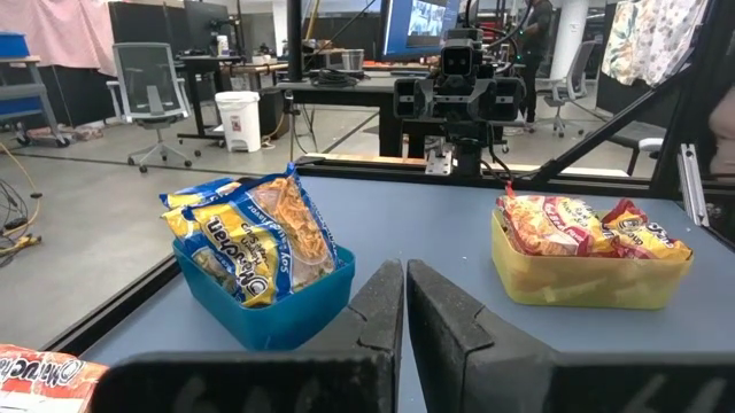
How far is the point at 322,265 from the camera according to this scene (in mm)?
370

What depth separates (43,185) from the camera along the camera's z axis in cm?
321.8

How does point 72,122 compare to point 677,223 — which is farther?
point 72,122

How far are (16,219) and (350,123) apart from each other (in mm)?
3509

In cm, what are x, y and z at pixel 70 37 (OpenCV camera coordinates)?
(-374.0, -215.2, 458.6)

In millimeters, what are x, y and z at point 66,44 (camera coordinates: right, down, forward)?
(-3788, -2062, 4575)

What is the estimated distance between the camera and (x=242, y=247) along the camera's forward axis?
342 mm

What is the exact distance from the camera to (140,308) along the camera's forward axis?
40.8 centimetres

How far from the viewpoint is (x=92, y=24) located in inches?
181.49

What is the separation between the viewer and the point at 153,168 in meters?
3.66

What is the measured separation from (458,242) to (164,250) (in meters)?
2.19

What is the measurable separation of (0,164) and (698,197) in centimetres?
521.8

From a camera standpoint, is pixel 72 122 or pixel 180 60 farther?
pixel 72 122

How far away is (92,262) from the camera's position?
211.3 cm

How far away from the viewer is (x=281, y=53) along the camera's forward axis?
16.524ft

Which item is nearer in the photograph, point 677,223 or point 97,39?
point 677,223

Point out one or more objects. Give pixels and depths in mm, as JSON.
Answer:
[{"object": "blue bin", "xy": [278, 308], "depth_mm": 313}]

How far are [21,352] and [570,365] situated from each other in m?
0.28
